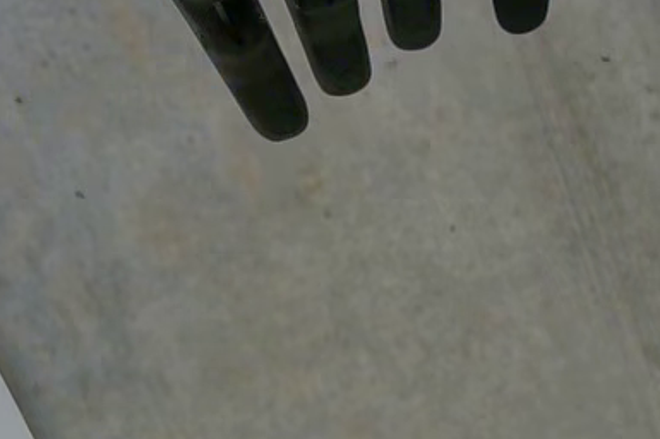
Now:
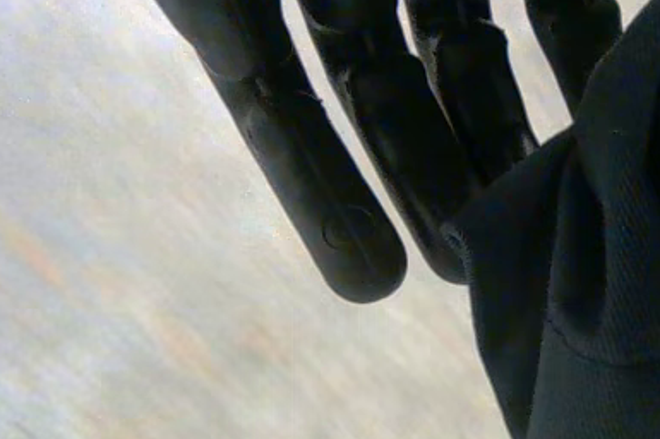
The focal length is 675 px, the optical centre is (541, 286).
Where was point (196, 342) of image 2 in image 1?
[253, 168]
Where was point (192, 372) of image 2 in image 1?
[242, 195]
